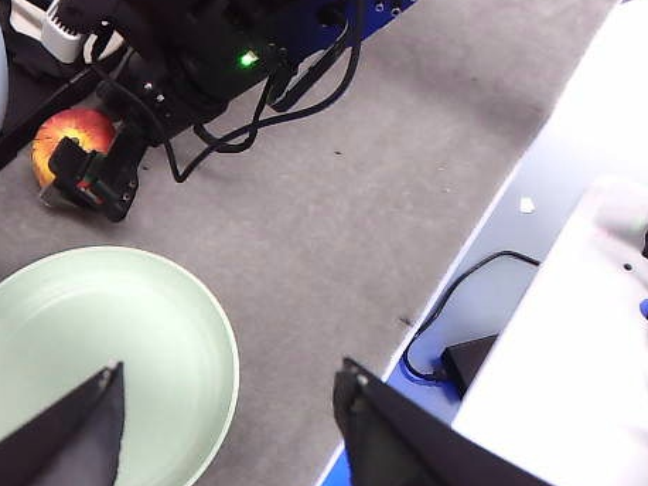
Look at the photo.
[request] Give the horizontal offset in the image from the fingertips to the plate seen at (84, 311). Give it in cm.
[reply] Left by 10.9 centimetres.
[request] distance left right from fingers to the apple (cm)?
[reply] Left by 11.0 centimetres.
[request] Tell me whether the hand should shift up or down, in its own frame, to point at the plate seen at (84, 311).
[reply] Down.
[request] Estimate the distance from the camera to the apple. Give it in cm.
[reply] About 48.9 centimetres.
